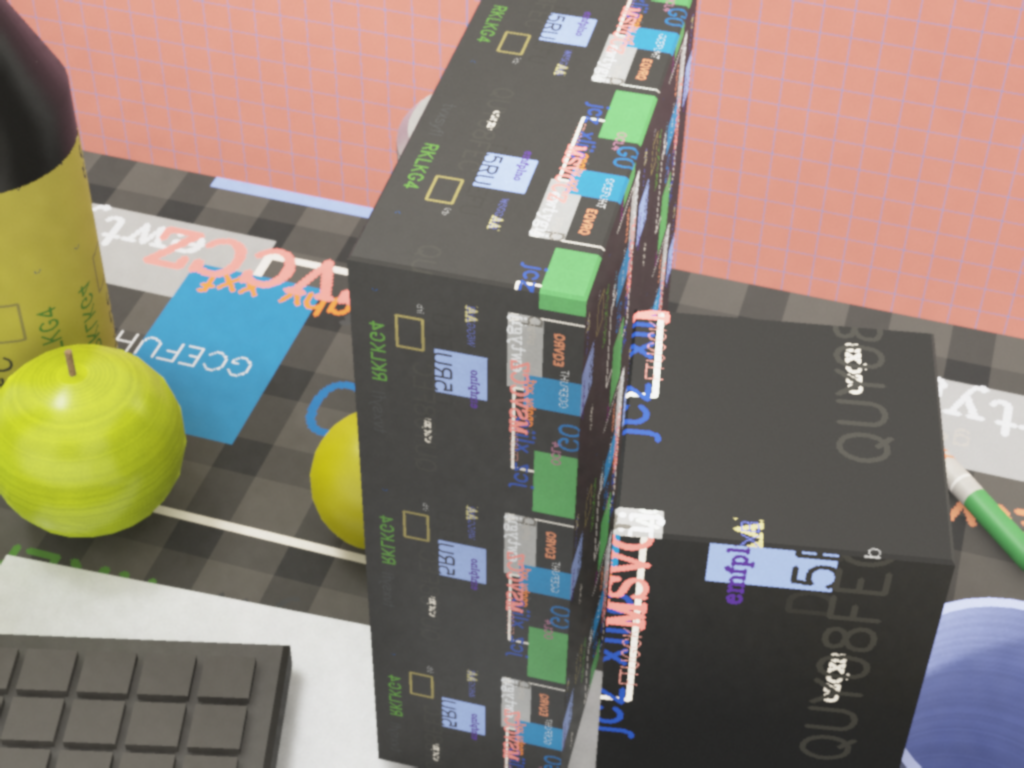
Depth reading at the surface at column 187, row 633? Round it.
The distance between the lens and the surface at column 187, row 633 is 60 centimeters.

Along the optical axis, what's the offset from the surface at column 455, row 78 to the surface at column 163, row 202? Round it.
Relative to the camera, the surface at column 163, row 202 is deeper than the surface at column 455, row 78 by 29 centimeters.

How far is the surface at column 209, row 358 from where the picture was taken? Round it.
From the viewpoint of this photo, the surface at column 209, row 358 is 70 centimeters away.

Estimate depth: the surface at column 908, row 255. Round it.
In camera coordinates, the surface at column 908, row 255 has a depth of 93 centimeters.

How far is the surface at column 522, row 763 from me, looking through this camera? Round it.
The distance from the camera to the surface at column 522, row 763 is 54 centimeters.

